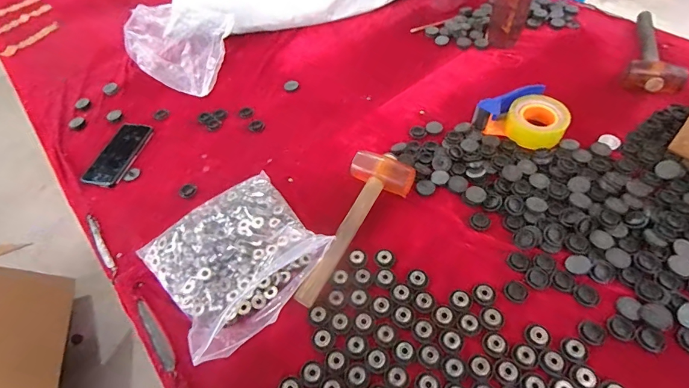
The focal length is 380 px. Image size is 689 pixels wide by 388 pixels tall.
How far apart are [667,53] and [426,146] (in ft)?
2.145

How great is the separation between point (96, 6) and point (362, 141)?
3.498 feet

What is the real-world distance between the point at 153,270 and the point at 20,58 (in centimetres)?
95.7

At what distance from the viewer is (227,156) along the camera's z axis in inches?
30.95

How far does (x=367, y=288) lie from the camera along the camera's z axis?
581mm

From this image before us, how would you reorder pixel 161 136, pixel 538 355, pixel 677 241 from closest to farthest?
pixel 538 355 < pixel 677 241 < pixel 161 136

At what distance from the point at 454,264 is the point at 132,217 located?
0.579 meters

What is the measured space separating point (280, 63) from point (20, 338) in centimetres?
102.3

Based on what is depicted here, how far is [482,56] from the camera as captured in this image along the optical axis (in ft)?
2.978

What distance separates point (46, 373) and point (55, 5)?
114.8cm

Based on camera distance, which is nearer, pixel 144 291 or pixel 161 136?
pixel 144 291

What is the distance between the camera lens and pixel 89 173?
77.5 centimetres

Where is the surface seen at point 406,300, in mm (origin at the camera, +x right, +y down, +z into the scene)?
(91, 157, 568)

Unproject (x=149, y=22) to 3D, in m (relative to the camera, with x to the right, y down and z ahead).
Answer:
(-0.495, -0.434, 0.974)

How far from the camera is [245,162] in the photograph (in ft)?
2.530

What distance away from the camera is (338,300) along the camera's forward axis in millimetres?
575

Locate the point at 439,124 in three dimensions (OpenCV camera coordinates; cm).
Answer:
(19.1, -14.0, 77.6)

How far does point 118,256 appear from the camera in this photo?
671 mm

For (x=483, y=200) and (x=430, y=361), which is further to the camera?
(x=483, y=200)

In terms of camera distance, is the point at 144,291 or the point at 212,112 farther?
the point at 212,112

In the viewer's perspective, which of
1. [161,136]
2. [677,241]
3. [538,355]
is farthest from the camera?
[161,136]

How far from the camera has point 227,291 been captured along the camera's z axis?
23.15 inches

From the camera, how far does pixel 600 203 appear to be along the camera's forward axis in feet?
2.077
